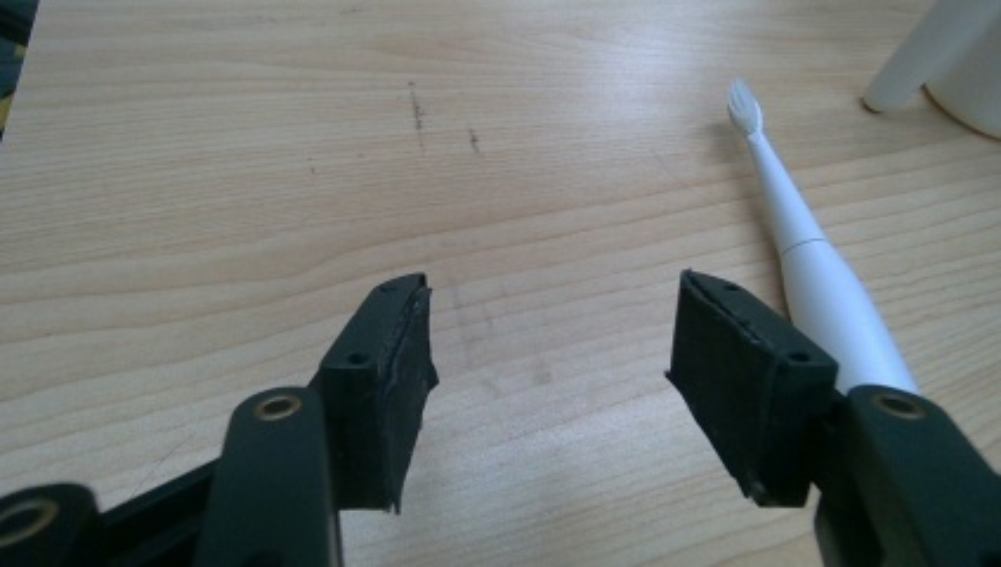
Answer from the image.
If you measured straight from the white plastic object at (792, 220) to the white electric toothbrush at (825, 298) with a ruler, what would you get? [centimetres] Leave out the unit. 3.6
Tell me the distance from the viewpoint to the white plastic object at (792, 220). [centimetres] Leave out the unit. 18.4
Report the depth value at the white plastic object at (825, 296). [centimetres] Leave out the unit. 16.2
